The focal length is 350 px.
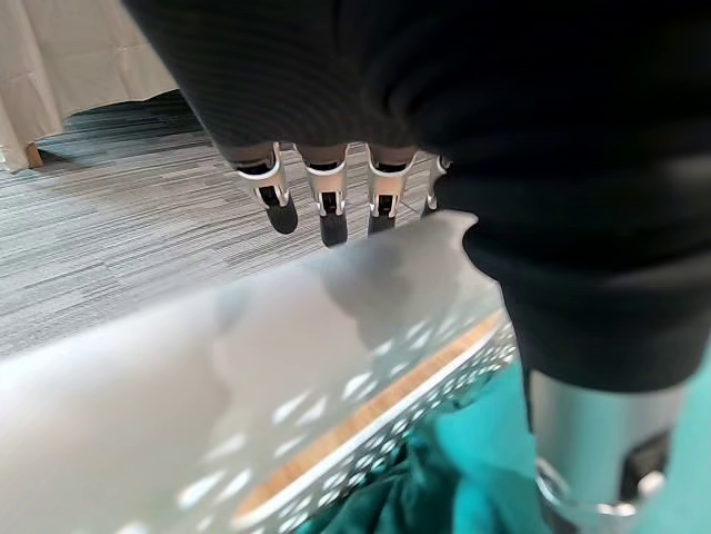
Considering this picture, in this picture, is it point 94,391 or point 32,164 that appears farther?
point 32,164

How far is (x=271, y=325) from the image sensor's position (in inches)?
3.62

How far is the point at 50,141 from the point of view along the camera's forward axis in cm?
84.2

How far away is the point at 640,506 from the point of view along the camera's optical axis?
0.07 meters

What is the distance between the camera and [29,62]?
751 mm

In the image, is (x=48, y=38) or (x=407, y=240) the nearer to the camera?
(x=407, y=240)

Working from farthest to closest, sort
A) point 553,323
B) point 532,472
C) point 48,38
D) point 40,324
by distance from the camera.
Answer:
point 48,38, point 40,324, point 532,472, point 553,323

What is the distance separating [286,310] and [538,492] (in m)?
0.08

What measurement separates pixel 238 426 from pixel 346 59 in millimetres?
81

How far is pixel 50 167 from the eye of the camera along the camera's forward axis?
2.583 feet

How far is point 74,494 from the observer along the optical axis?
7.0 centimetres

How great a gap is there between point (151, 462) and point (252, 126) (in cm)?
7.9

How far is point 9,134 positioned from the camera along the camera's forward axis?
0.78 metres

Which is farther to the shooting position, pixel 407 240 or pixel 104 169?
pixel 104 169

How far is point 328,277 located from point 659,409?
0.257 ft

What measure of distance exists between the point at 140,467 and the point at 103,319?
64.3cm

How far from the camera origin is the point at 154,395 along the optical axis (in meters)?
0.08

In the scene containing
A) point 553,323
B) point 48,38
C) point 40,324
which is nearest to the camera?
point 553,323

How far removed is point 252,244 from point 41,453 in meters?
0.71

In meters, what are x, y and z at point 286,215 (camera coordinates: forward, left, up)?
(0.163, 0.036, 0.034)

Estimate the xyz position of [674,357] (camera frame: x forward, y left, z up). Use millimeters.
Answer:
(59, -53, -12)

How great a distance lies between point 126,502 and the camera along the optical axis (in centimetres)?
7.3

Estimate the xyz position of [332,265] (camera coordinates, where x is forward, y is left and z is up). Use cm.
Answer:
(10.3, 0.9, 0.7)
